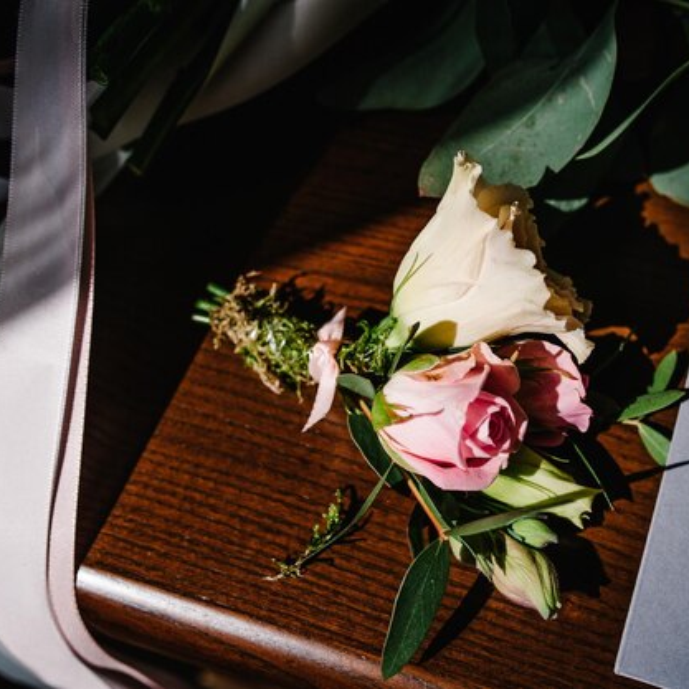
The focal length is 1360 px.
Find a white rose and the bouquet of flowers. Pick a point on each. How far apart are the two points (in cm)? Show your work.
White rose: at (483, 273), depth: about 35.9 cm
Bouquet of flowers: at (451, 400), depth: about 35.2 cm
Offset across the image: about 3.4 cm
Depth offset = 35.9 - 35.2 = 0.7 cm
Straight-line distance = sqrt(offset across the image^2 + depth offset^2) = sqrt(3.4^2 + 0.7^2) = 3.5 cm
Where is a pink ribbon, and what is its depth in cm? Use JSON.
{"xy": [326, 365], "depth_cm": 39.6}
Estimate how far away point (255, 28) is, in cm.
45.8
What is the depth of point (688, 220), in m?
0.462
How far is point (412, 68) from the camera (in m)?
0.473
